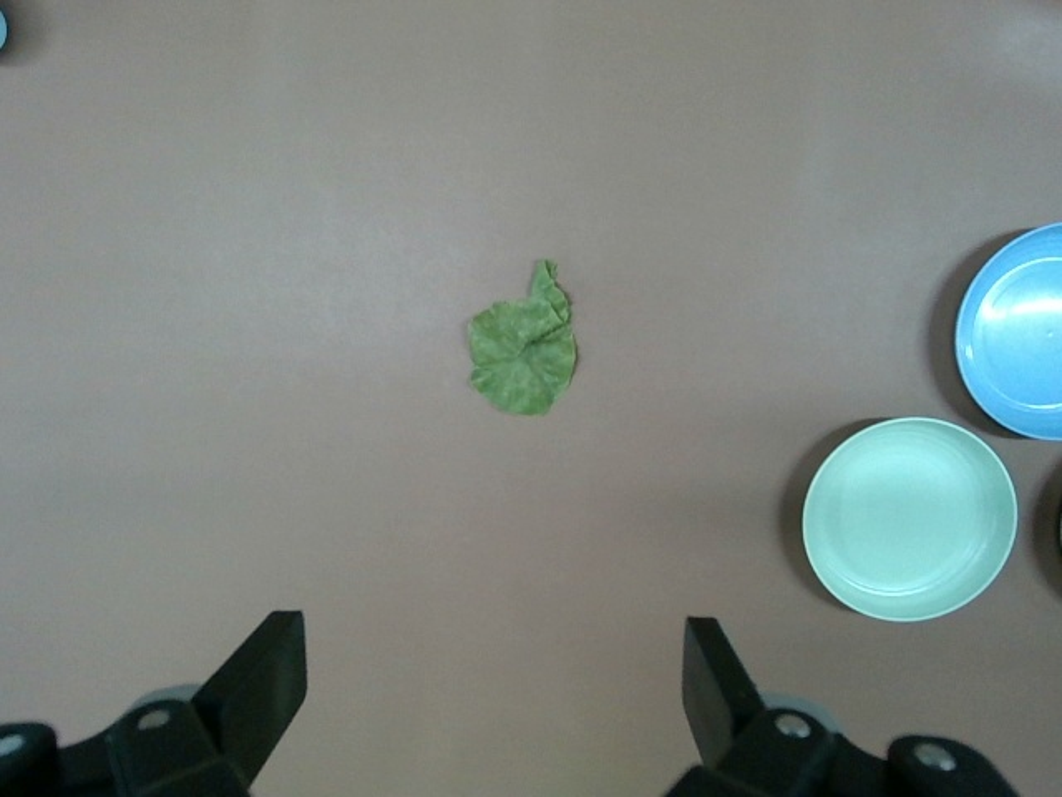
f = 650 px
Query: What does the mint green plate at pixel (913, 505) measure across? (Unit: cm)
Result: Looks like 19.4 cm.
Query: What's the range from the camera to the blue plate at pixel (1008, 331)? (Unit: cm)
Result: 59.4 cm, roughly.
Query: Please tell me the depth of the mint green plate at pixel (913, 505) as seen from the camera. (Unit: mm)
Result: Roughly 613 mm from the viewpoint.
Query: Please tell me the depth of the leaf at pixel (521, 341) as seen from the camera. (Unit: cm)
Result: That's 61.6 cm.
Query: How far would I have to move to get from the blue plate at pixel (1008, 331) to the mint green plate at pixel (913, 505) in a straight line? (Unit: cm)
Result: About 18.4 cm apart.
